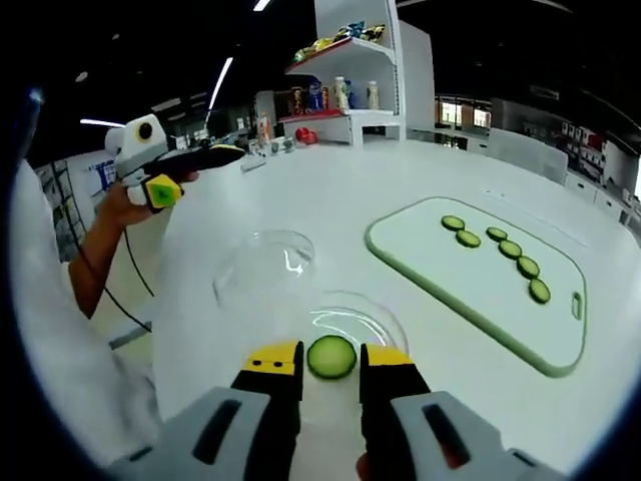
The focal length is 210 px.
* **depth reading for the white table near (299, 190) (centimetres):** 40
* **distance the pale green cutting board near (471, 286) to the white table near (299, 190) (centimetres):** 34
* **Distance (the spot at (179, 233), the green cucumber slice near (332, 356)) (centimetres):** 34
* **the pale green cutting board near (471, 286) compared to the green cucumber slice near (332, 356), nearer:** green cucumber slice
